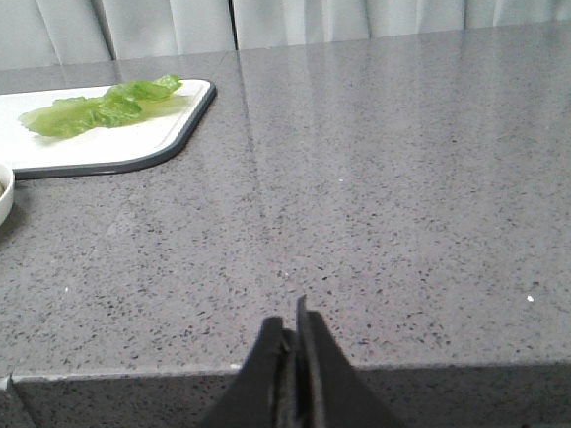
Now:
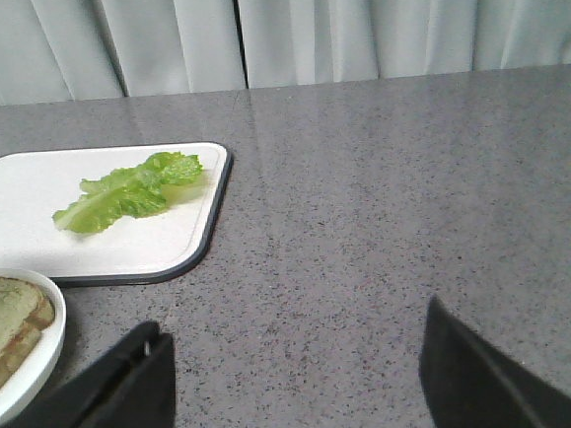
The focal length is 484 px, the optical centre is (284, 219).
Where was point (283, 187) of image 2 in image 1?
[267, 107]
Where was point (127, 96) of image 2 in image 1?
[115, 58]
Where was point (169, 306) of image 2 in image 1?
[135, 187]
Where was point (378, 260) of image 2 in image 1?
[366, 148]
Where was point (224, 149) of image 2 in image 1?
[208, 82]
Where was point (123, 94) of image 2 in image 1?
[111, 57]
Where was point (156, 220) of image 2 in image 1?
[130, 128]
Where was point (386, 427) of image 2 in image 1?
[371, 261]
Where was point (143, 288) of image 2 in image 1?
[109, 177]
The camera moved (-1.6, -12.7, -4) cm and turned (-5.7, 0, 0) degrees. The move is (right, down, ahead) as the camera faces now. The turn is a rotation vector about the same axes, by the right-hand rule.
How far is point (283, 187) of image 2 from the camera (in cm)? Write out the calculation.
In image 1: (267, 107)
Lens distortion: small
Corrected for the turn = (267, 107) rotated by (5.7, 0, 0) degrees = (267, 55)
Disparity in y = 55 - 187 = -132 px
Pixels from centre = 55 - 219 = -164 px
Depth = (focal length * move down - pixels from centre * move ahead) / disparity = (484 * (-12.7) - (-164) * (-4)) / (-132) = (-6146.8 - 656) / (-132) = -6802.8 / (-132) = 51.5 cm
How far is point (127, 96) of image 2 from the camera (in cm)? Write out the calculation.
In image 1: (115, 58)
Lens distortion: small
Corrected for the turn = (115, 58) rotated by (5.7, 0, 0) degrees = (108, 3)
Disparity in y = 3 - 96 = -93 px
Pixels from centre = 3 - 219 = -216 px
Depth = (focal length * move down - pixels from centre * move ahead) / disparity = (484 * (-12.7) - (-216) * (-4)) / (-93) = (-6146.8 - 864) / (-93) = -7010.8 / (-93) = 75.4 cm
